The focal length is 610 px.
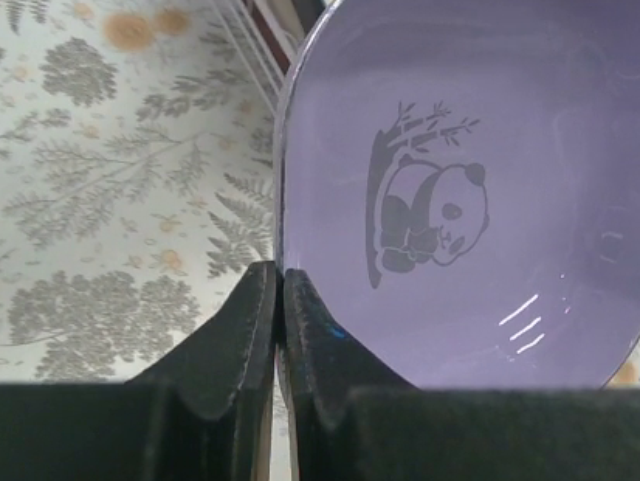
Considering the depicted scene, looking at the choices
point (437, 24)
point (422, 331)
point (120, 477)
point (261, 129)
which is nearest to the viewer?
point (120, 477)

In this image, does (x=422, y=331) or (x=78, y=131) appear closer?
(x=422, y=331)

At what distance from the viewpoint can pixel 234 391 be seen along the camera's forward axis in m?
0.074

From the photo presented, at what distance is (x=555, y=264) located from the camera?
222 millimetres

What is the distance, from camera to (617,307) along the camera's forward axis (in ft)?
0.710

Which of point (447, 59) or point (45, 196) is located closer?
point (447, 59)

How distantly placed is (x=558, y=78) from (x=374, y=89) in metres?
0.066

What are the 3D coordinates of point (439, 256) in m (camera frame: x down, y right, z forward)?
(0.005, 0.040, 0.207)

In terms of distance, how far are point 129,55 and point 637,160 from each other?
415mm

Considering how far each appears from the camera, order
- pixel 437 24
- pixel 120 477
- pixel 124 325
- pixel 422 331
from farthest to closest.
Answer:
pixel 124 325, pixel 422 331, pixel 437 24, pixel 120 477

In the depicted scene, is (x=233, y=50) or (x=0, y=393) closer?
(x=0, y=393)

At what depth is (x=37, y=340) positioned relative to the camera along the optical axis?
0.410 metres

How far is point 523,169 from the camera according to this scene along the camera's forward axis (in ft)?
0.682

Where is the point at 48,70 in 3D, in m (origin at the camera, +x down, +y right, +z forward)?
(-0.135, -0.217, 0.466)

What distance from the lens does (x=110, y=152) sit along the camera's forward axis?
46.6 cm

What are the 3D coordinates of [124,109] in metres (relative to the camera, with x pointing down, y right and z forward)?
(-0.106, -0.159, 0.481)

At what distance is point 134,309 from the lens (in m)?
0.440

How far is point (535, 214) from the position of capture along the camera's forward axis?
21.5 centimetres

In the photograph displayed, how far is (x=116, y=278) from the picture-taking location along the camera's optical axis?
0.442 m

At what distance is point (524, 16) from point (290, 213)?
0.090 m

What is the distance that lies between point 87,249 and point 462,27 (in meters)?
0.347

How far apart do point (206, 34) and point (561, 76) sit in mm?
401
